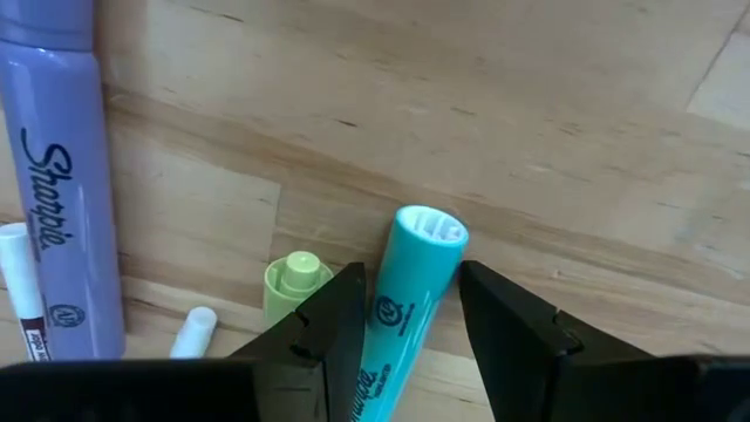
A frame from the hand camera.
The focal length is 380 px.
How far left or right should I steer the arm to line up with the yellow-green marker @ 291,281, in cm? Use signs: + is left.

3.5

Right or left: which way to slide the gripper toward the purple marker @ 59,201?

left

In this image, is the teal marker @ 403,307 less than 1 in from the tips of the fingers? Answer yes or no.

yes

